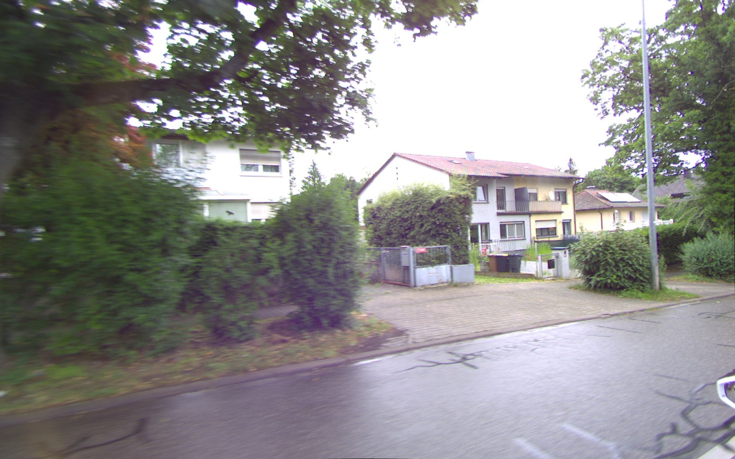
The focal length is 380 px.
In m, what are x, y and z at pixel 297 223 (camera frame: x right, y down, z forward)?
(-1.19, -0.14, 6.15)

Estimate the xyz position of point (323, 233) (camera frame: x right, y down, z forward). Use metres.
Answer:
(-0.77, 0.02, 6.17)

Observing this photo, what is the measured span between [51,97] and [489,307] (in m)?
8.11

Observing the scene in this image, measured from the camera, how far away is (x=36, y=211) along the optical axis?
461 centimetres

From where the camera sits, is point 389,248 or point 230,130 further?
point 389,248

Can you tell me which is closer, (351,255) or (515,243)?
(351,255)

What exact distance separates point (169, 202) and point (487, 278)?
10707 millimetres

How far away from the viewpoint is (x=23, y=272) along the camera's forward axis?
5369 mm

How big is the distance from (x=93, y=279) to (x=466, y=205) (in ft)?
33.1

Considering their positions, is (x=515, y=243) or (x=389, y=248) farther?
(x=515, y=243)

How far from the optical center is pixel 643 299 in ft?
31.9

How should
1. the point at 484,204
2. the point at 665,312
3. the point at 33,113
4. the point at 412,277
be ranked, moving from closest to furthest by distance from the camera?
the point at 33,113, the point at 665,312, the point at 412,277, the point at 484,204

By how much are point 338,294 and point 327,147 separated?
323 cm

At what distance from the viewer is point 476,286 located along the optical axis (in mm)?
10815

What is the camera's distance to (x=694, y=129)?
45.3 ft

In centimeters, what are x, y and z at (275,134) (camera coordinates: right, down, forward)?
(-202, -200, 802)

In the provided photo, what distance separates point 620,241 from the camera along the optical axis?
1118cm

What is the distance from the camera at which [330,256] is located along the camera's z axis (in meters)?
6.16

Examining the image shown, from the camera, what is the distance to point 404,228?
13.9 meters

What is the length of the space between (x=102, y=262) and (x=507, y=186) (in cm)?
3167

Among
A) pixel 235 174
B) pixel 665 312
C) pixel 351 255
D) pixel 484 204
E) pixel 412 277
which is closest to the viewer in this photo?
pixel 351 255

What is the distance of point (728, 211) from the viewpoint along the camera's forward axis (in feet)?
49.9

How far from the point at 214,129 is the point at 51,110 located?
3.56m
